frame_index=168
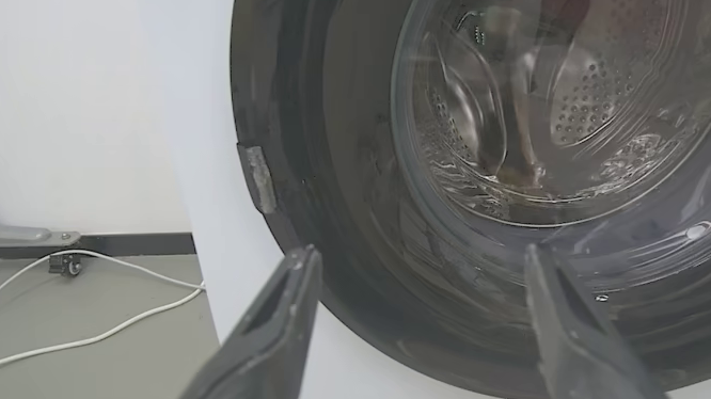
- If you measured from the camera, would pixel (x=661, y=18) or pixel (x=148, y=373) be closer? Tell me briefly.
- That's pixel (x=661, y=18).
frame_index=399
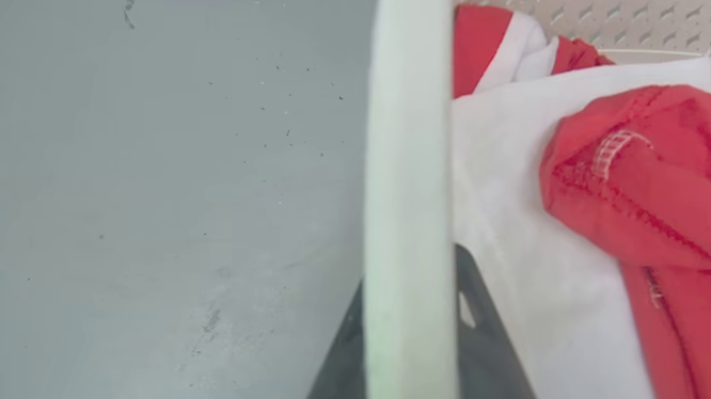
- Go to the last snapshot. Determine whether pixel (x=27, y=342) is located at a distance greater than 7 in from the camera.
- yes
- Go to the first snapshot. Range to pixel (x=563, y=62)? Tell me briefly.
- Pixel (x=563, y=62) sits about 15.0 in away.
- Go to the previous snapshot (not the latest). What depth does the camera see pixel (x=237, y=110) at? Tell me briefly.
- Somewhere near 13.6 in.
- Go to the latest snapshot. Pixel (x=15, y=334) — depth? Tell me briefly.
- Around 17.4 in.
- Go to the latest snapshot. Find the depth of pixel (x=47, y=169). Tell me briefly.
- About 18.3 in from the camera.
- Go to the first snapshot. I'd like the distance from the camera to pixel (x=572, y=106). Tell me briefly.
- 15.6 in.
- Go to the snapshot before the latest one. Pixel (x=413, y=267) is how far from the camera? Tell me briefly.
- Maybe 15.7 in.
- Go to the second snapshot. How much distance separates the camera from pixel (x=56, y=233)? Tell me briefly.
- It's 17.7 in away.
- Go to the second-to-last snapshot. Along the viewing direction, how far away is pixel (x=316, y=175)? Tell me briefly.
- Close to 14.3 in.
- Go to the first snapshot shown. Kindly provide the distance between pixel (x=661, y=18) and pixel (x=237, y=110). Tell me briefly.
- 12.0 in
